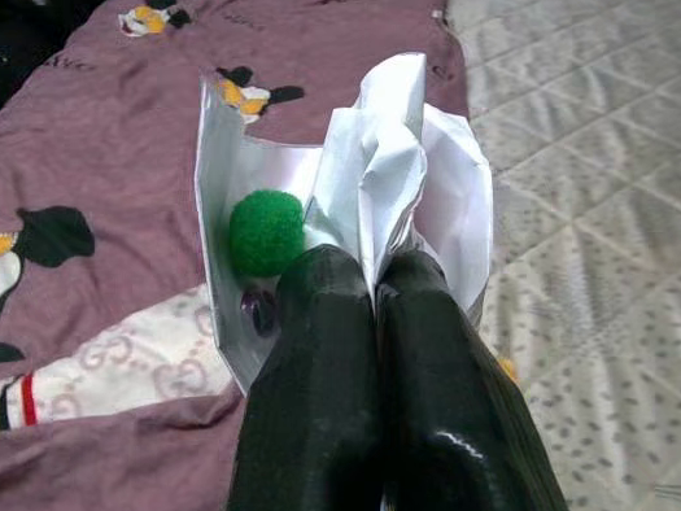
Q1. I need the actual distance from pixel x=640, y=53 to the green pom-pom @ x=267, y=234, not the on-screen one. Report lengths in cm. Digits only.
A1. 86.6

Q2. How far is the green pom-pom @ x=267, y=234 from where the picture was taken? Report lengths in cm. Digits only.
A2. 10.1

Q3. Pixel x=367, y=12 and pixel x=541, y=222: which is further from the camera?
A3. pixel x=367, y=12

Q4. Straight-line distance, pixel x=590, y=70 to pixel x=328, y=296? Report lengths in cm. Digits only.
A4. 81.3

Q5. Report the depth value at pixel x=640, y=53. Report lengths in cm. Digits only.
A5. 78.1

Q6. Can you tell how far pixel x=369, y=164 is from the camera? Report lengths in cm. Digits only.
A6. 9.1

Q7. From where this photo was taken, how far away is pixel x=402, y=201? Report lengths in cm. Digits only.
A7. 8.7

